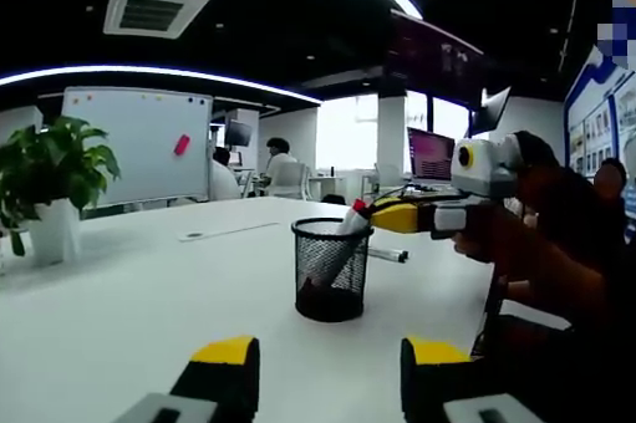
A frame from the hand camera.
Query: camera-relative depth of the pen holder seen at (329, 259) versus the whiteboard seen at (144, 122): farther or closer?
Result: Closer.
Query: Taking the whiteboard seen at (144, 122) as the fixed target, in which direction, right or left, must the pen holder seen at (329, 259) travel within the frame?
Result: Left.
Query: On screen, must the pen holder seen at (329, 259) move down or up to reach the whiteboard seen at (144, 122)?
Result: Up.
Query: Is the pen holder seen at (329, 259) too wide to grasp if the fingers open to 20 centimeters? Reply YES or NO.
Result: NO.
